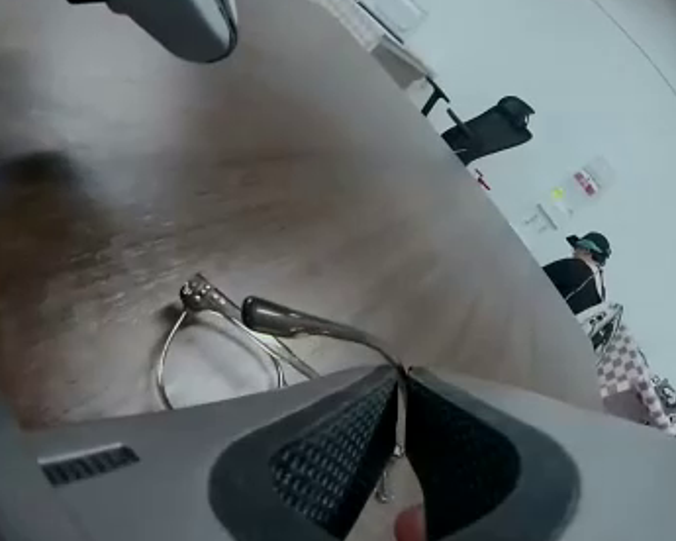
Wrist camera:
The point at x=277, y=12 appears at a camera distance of 16.9 inches.
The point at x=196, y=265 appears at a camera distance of 6.3 inches.
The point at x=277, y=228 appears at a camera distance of 8.1 inches.
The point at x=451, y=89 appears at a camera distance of 77.6 inches.
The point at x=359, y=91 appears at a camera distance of 17.9 inches.
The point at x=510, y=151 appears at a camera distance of 73.6 inches.
